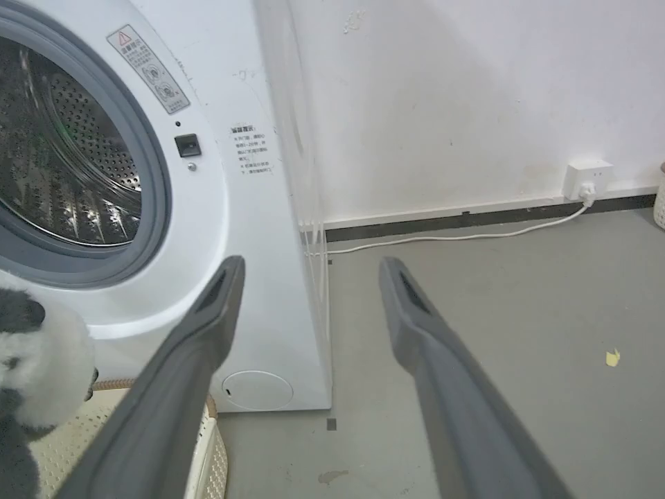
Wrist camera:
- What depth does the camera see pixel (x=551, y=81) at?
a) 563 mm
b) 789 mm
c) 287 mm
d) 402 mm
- b) 789 mm
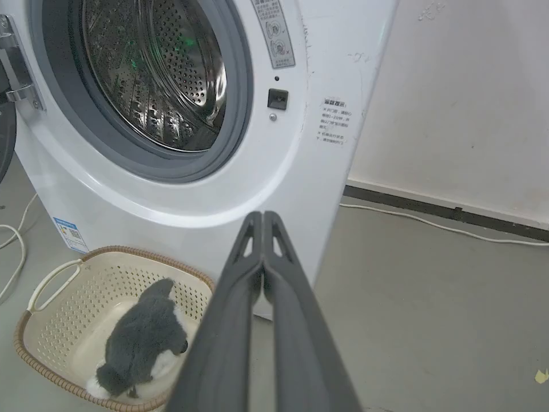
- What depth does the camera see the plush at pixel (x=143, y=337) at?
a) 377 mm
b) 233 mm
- a) 377 mm
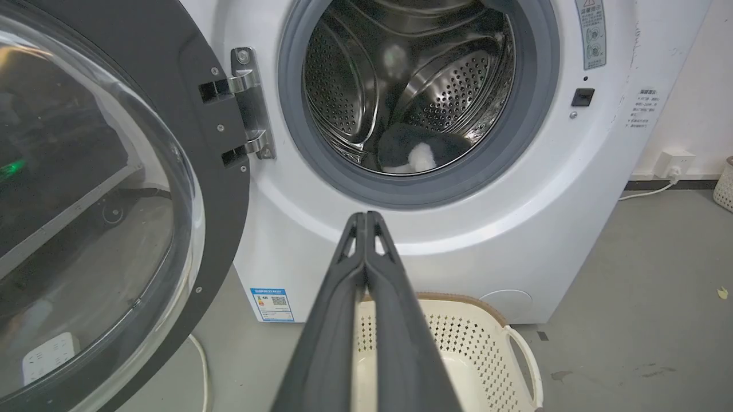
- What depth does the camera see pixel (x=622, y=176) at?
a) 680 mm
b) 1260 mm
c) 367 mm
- c) 367 mm
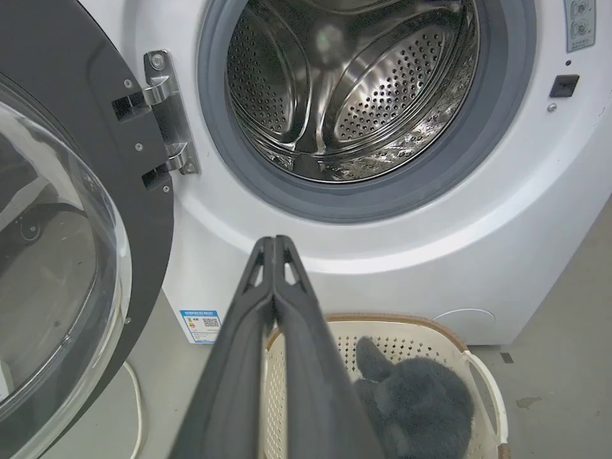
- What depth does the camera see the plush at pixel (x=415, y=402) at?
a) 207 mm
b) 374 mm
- b) 374 mm
